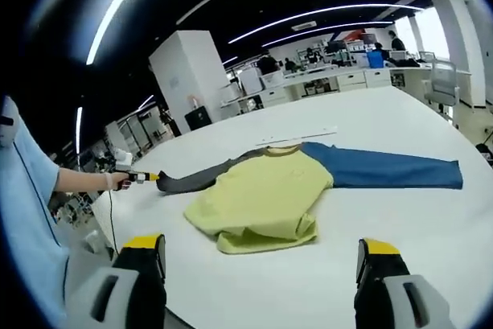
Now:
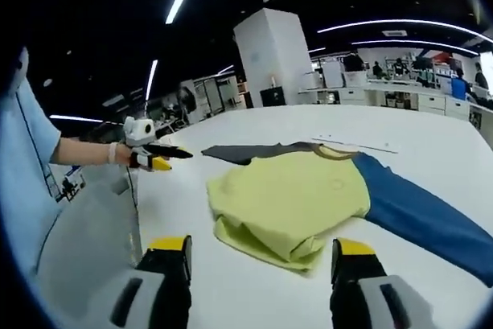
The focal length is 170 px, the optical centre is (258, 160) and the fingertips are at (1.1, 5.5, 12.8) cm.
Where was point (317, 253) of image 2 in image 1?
[314, 223]
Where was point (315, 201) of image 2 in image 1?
[289, 190]
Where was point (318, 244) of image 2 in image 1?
[311, 216]
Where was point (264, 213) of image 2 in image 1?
[256, 214]
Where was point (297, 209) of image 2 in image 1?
[279, 201]
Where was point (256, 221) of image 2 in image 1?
[254, 222]
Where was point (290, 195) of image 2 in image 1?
[266, 194]
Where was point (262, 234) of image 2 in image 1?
[265, 229]
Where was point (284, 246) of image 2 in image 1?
[288, 229]
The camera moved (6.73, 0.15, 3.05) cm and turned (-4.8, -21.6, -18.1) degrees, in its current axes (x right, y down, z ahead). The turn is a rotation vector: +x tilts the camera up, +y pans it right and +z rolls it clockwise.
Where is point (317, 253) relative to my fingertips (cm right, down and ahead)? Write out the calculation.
Same point in image 1: (314, 223)
Lens distortion: too large to triangulate
Estimated depth ≈ 17.9 cm
Right of the camera ≈ 7.3 cm
Down from the camera ≈ 11.5 cm
Offset = (right, down, depth) - fingertips = (7.3, 11.5, 17.9) - (1.1, 5.5, 12.8) = (6.2, 6.0, 5.1) cm
Between the fingers? no
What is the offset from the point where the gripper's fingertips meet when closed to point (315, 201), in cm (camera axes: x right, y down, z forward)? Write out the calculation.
Same point in image 1: (289, 190)
Lens distortion: too large to triangulate
Estimated depth ≈ 26.9 cm
Right of the camera ≈ 9.5 cm
Down from the camera ≈ 7.0 cm
Offset = (right, down, depth) - fingertips = (9.5, 7.0, 26.9) - (1.1, 5.5, 12.8) = (8.4, 1.5, 14.1) cm
Between the fingers? no
